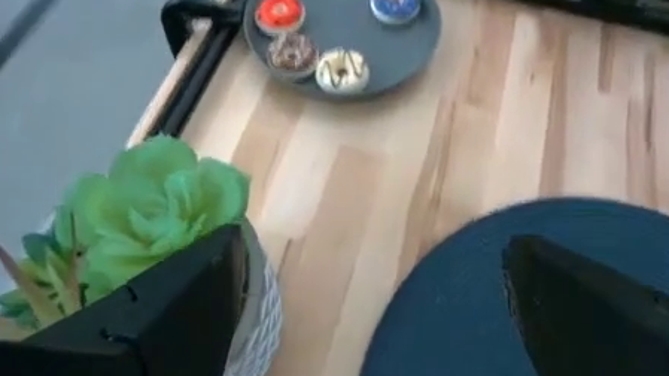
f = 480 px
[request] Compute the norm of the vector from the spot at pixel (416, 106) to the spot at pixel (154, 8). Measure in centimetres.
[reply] 153.3 centimetres.
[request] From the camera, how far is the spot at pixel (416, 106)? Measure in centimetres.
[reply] 45.1 centimetres.
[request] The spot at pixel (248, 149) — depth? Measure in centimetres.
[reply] 42.9 centimetres.
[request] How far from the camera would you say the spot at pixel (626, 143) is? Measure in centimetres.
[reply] 43.4 centimetres.
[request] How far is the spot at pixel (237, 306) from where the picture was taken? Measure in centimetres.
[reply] 10.0 centimetres.
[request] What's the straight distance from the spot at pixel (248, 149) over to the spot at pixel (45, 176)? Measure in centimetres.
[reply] 122.0 centimetres.
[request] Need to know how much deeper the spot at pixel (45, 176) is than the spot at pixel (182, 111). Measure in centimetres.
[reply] 95.2 centimetres.
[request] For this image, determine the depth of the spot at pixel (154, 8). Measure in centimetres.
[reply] 168.2 centimetres.
